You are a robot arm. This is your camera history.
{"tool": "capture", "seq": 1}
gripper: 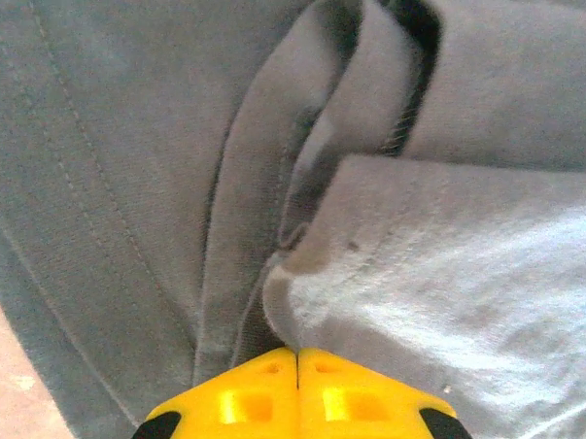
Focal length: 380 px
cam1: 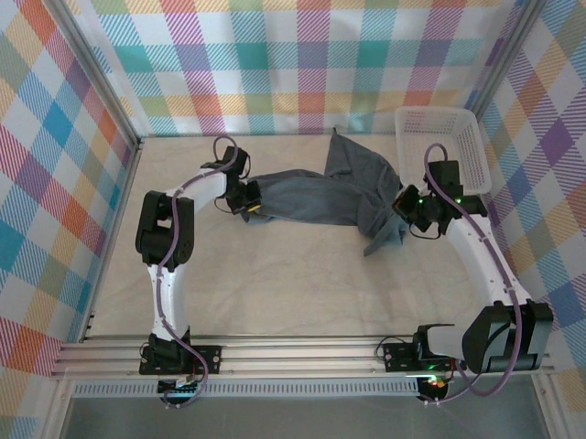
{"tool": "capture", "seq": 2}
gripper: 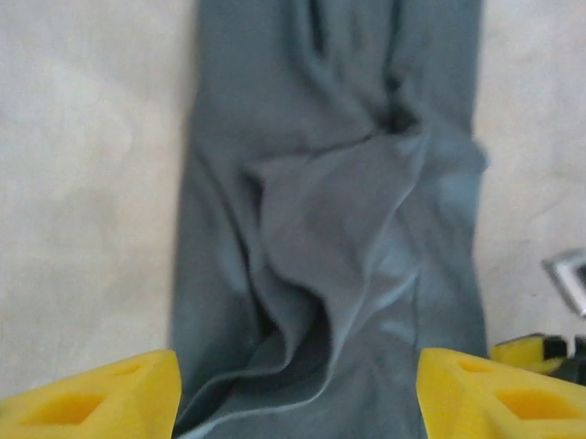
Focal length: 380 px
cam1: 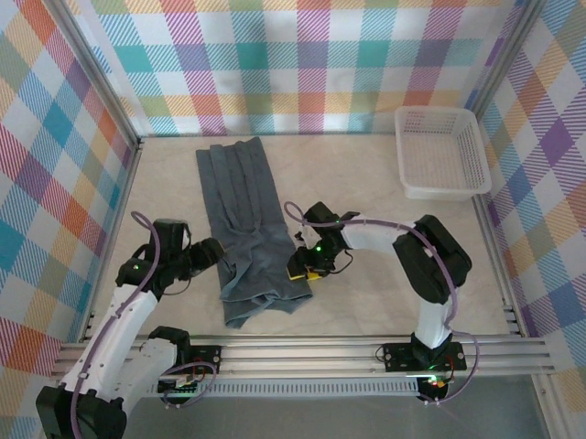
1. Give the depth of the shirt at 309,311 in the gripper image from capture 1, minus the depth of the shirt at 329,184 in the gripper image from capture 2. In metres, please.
-0.126 m
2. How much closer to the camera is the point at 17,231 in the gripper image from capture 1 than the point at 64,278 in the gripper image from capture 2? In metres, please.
0.098 m
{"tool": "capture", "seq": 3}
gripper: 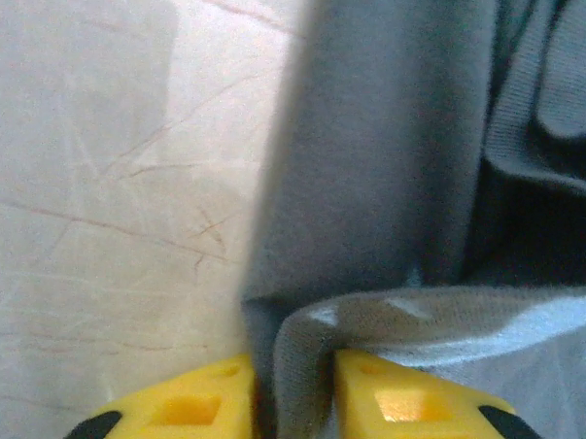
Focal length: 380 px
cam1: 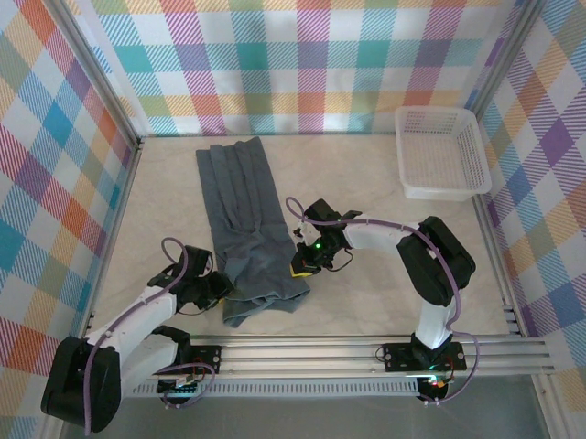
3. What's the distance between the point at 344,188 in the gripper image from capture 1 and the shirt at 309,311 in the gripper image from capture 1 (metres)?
approx. 0.034 m
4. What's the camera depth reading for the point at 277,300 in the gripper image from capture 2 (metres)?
approx. 0.192 m
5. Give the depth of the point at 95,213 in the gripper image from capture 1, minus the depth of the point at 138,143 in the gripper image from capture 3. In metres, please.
0.020 m
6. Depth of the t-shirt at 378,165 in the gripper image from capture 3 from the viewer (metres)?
approx. 0.079 m
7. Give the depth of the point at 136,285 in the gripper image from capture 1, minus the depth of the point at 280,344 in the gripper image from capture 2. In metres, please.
-0.105 m
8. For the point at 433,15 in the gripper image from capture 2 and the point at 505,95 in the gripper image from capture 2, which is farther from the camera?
the point at 505,95 in the gripper image from capture 2
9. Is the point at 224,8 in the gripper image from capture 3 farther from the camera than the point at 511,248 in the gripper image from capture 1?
no
